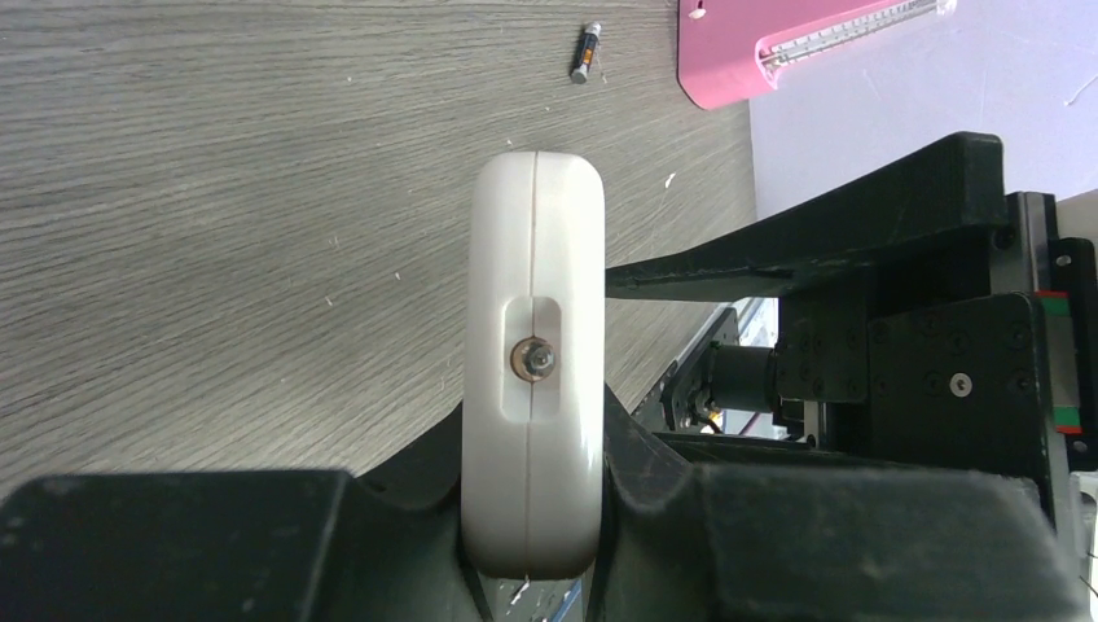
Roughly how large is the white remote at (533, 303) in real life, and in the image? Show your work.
True span: about 5.8 cm
Edge pixels: (531, 578), (535, 153)
Span in pixels = sqrt((535 - 531)^2 + (578 - 153)^2) = 425 px
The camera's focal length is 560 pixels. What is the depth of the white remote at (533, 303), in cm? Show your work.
Distance = focal length * true span / span in pixels = 560 * 5.8 / 425 = 7.6 cm
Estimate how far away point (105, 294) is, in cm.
15.1
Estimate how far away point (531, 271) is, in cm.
7.5
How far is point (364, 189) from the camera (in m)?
0.221
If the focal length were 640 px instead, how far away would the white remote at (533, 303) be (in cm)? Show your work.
Distance = focal length * true span / span in pixels = 640 * 5.8 / 425 = 8.7 cm
